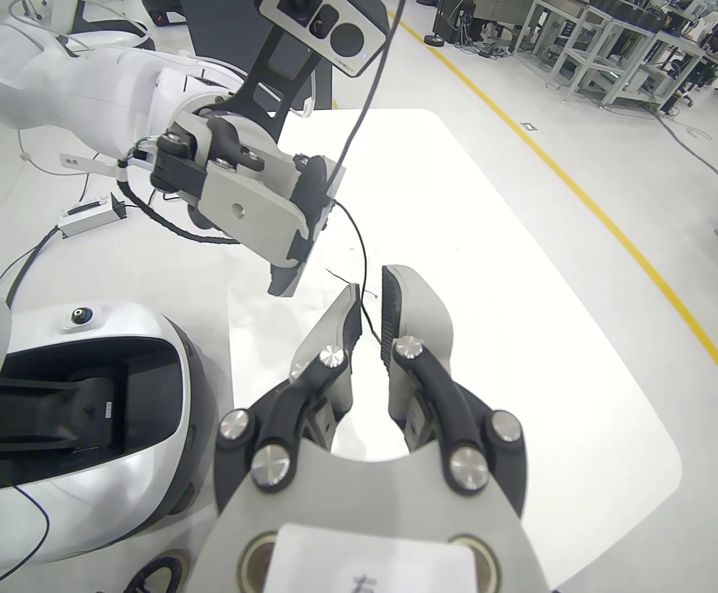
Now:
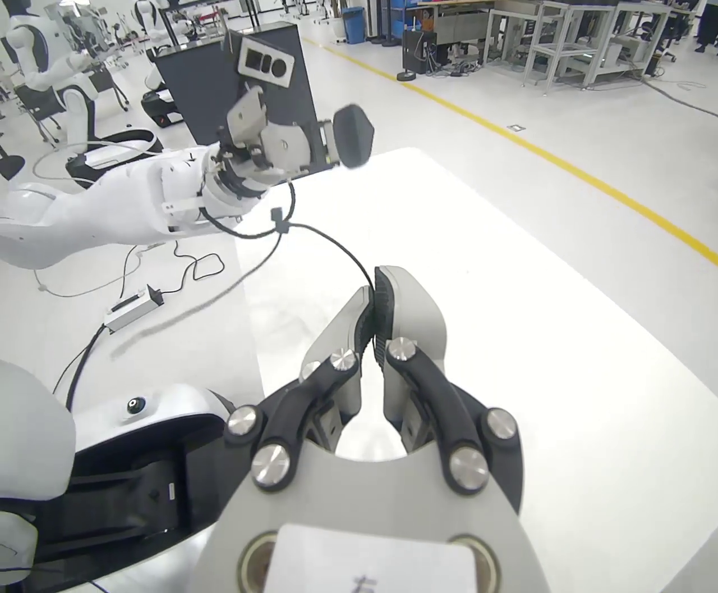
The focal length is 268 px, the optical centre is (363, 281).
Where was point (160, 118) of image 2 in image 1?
[157, 15]
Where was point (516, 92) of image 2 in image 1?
[537, 91]
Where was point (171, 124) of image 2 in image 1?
[169, 25]
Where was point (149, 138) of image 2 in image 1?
[141, 33]
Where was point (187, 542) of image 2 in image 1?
[119, 462]
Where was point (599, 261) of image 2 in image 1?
[568, 275]
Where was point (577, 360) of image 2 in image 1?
[541, 351]
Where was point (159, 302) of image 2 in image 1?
[121, 215]
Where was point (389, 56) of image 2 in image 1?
[421, 15]
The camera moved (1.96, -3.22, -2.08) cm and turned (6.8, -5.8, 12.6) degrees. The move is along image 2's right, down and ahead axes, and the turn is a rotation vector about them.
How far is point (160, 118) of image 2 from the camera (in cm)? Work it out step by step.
Match in image 1: (157, 15)
Lens distortion: too large to triangulate
Depth by eye ≈ 307.9 cm
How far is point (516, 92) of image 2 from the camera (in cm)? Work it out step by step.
Match in image 1: (537, 91)
Lens distortion: too large to triangulate
Depth by eye ≈ 318.4 cm
